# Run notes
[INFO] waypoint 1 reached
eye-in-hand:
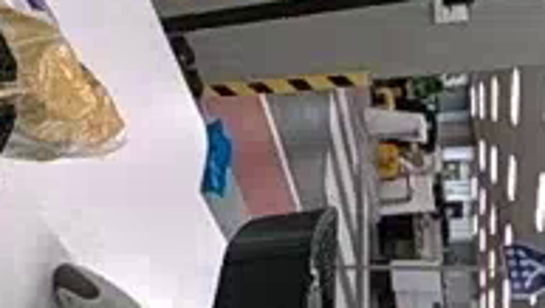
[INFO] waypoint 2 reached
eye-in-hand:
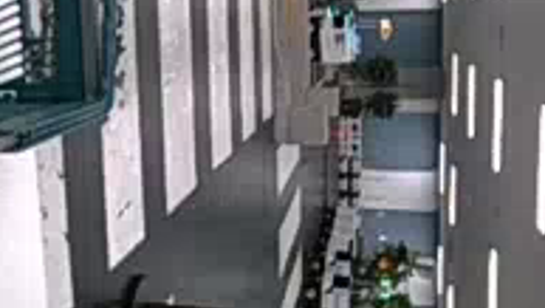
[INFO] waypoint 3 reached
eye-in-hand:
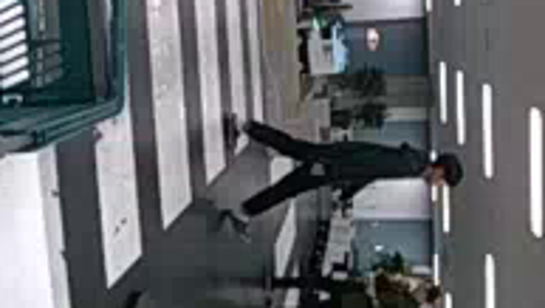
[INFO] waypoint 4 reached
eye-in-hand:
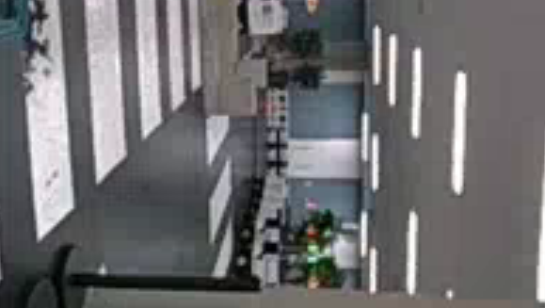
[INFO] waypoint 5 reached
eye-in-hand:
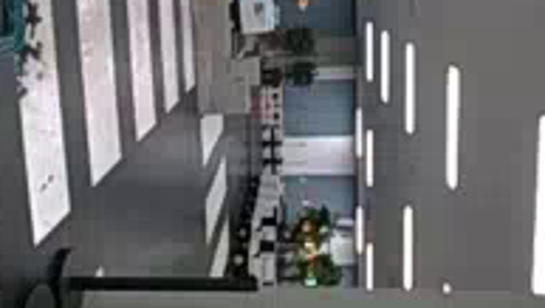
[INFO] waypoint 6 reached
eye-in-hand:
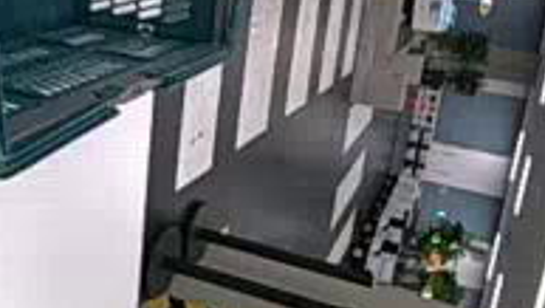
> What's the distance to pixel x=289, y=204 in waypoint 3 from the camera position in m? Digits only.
8.30
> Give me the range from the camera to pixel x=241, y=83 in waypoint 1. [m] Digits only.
2.81
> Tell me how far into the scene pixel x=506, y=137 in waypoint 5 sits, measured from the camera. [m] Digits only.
4.93
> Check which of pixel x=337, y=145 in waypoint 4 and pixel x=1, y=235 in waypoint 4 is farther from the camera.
pixel x=337, y=145 in waypoint 4
